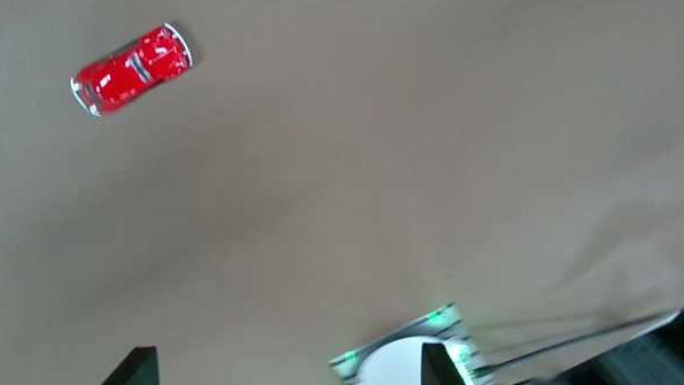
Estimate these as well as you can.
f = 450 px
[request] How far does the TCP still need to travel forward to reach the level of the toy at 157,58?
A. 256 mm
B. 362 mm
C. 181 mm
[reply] A
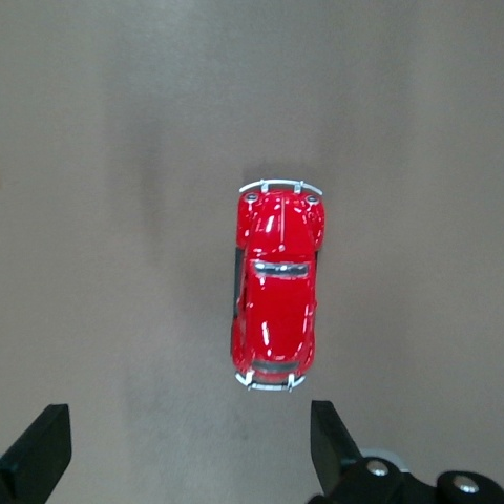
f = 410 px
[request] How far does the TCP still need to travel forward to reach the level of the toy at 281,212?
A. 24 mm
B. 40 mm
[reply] B
